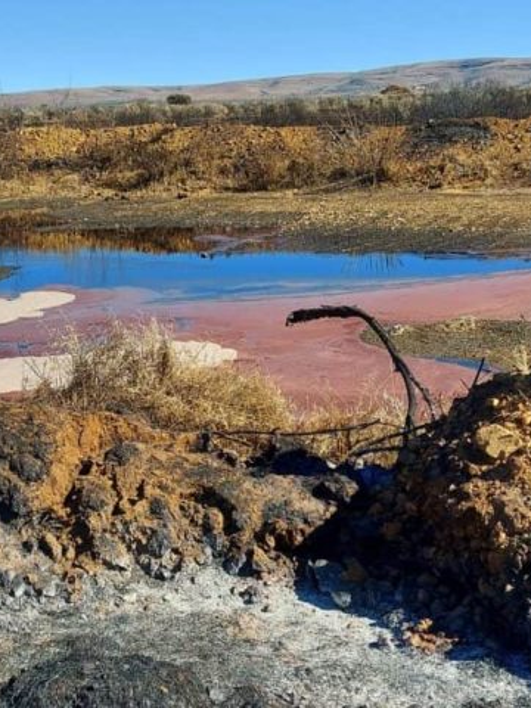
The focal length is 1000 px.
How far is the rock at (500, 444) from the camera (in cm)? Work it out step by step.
Endpoints: (473, 442), (521, 442)
Real size ≈ 23.1 cm
Apparent size = 521 - 473 = 48 px
Depth = focal length · real size / apparent size = 1000 · 23.1 / 48 = 481.2 cm
